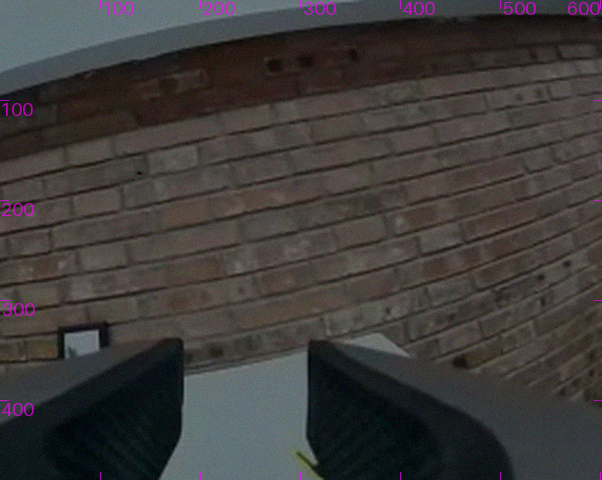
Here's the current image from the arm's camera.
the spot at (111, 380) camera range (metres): 0.069
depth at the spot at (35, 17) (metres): 0.485
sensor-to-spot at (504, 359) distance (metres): 0.813
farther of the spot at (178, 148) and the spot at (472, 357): spot at (472, 357)
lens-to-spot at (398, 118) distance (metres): 0.763
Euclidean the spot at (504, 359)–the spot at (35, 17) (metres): 1.318
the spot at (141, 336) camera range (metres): 0.674
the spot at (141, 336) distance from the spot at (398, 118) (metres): 0.741
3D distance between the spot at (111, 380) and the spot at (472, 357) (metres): 0.888
